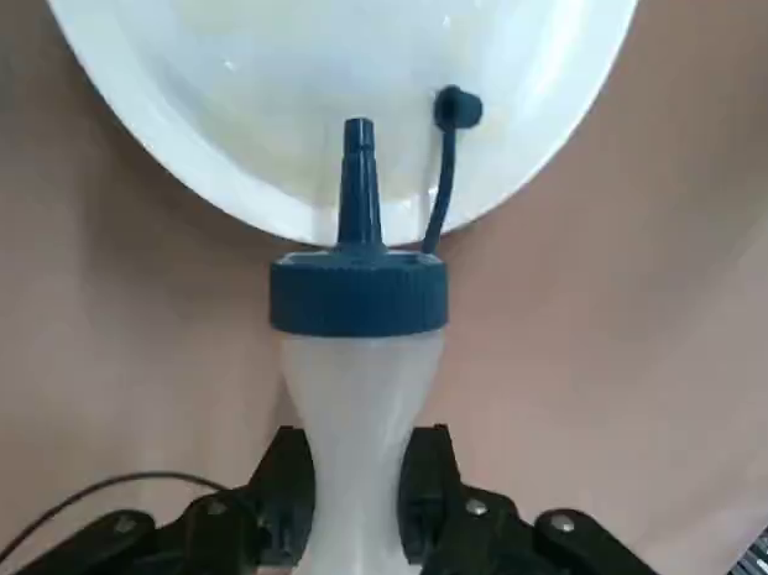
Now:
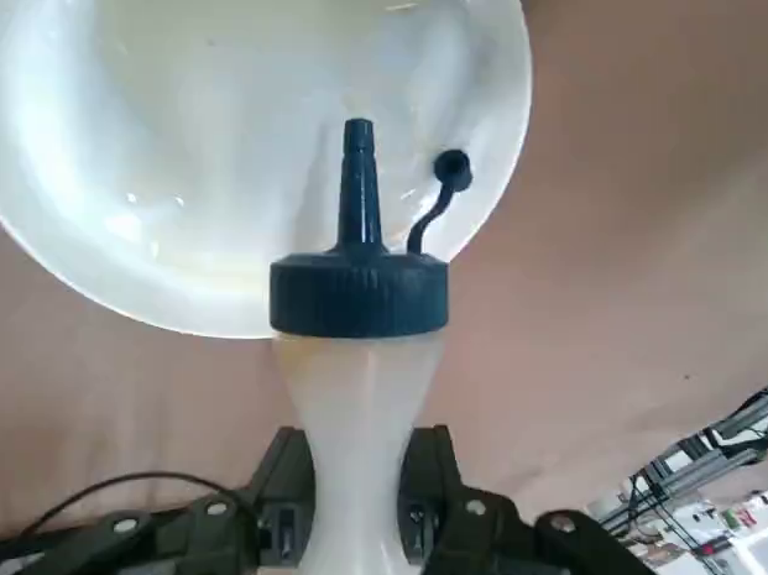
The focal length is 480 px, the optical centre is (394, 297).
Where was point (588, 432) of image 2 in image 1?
[688, 482]
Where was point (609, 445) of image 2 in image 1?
[710, 507]
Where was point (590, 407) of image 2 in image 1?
[691, 439]
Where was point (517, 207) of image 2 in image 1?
[618, 107]
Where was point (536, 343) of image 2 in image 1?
[635, 326]
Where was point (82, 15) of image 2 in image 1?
out of view
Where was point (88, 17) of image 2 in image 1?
out of view
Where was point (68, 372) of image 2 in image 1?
[92, 328]
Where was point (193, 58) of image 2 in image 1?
out of view
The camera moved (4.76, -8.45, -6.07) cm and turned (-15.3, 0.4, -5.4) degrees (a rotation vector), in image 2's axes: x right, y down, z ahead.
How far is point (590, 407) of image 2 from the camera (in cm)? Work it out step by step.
In image 1: (691, 439)
Lens distortion: small
Corrected for the turn = (691, 439) rotated by (15.3, -0.4, 5.4) degrees = (664, 332)
Shift in y = 332 - 407 = -75 px
Pixels from centre = 332 - 297 = 35 px
Depth = (focal length * move down - pixels from centre * move ahead) / shift = (480 * (-8.45) - 35 * (-6.07)) / (-75) = (-4056 - (-212.45)) / (-75) = -3843.55 / (-75) = 51.2 cm
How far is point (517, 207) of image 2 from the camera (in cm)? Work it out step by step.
In image 1: (618, 107)
Lens distortion: small
Corrected for the turn = (618, 107) rotated by (15.3, -0.4, 5.4) degrees = (674, -35)
Shift in y = -35 - 207 = -242 px
Pixels from centre = -35 - 297 = -332 px
Depth = (focal length * move down - pixels from centre * move ahead) / shift = (480 * (-8.45) - (-332) * (-6.07)) / (-242) = (-4056 - 2015.24) / (-242) = -6071.24 / (-242) = 25.1 cm
